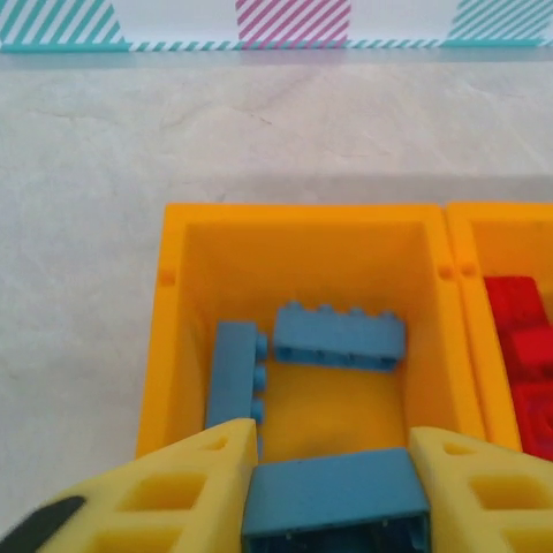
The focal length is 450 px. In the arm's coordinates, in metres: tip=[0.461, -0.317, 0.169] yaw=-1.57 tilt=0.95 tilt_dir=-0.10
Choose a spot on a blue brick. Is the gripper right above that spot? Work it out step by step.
Blue brick: at (335, 499)
Spot straight below the gripper: (338, 449)
Error right in the picture ≈ -0.002 m
Error up in the picture ≈ -0.010 m
Picture right, in the arm's axes = (cos(yaw), sin(yaw)) = (cos(-1.57), sin(-1.57)) = (0.001, -1.000)
Picture up, in the arm's axes = (-sin(yaw), cos(yaw)) = (1.000, 0.001)
Move = error right × picture right + error up × picture up = -0.002 × (0.001, -1.000) + (-0.010) × (1.000, 0.001) = (-0.010, 0.002) m
Goal = tip + move = (0.461, -0.317) + (-0.010, 0.002) = (0.451, -0.315) m
Distance to move = √((-0.010)² + 0.002²) = 0.010 m
Lined up (within 0.02 m)? 0.010 < 0.02, so yes
